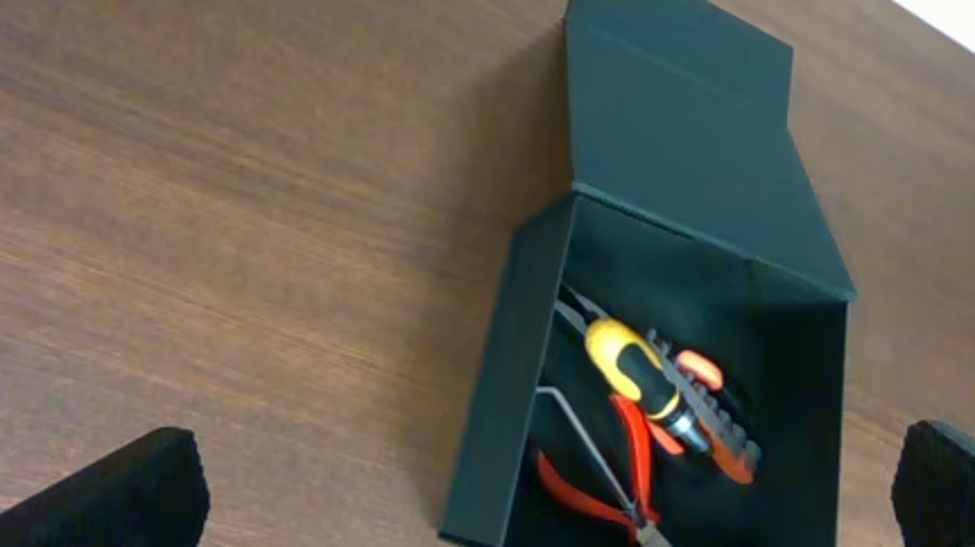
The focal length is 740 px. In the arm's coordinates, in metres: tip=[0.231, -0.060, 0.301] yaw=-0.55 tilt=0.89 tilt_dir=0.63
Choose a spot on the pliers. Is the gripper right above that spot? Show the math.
Pliers: at (632, 516)
Spot straight below the gripper: (280, 464)
Error right in the picture ≈ 0.193 m
Error up in the picture ≈ -0.026 m
Picture right, in the arm's axes = (cos(yaw), sin(yaw)) = (cos(-0.55), sin(-0.55)) = (0.853, -0.523)
Picture up, in the arm's axes = (-sin(yaw), cos(yaw)) = (0.523, 0.853)
Move = error right · picture right + error up · picture up = 0.193 · (0.853, -0.523) + (-0.026) · (0.523, 0.853) = (0.151, -0.123) m
Goal = tip + move = (0.231, -0.060) + (0.151, -0.123) = (0.382, -0.183) m
Length of the move = √(0.151² + (-0.123)²) = 0.195 m
Lined up (within 0.02 m)? 0.195 ≥ 0.02, so no
